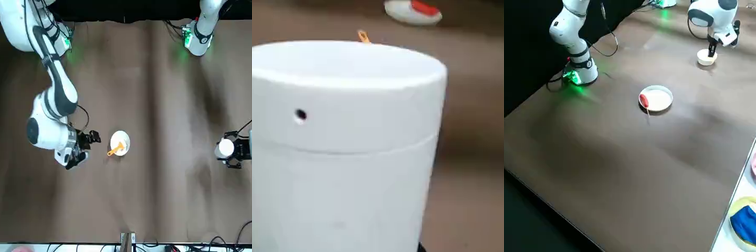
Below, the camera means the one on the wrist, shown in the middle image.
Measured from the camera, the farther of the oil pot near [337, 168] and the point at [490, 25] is the point at [490, 25].
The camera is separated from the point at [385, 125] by 7.3 cm.
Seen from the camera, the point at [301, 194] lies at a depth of 7.8 cm.
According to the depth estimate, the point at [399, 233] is 9.3 cm from the camera.
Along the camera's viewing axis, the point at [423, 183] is 9.4 cm out.
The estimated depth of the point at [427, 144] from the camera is 8.6 cm.
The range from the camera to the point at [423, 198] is 9.8 cm.
